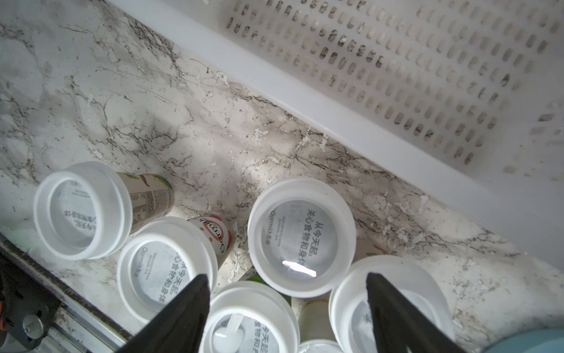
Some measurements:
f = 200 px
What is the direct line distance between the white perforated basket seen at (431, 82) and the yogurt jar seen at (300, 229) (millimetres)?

166 mm.

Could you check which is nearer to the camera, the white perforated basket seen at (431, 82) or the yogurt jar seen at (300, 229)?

The yogurt jar.

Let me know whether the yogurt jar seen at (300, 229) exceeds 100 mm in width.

No.

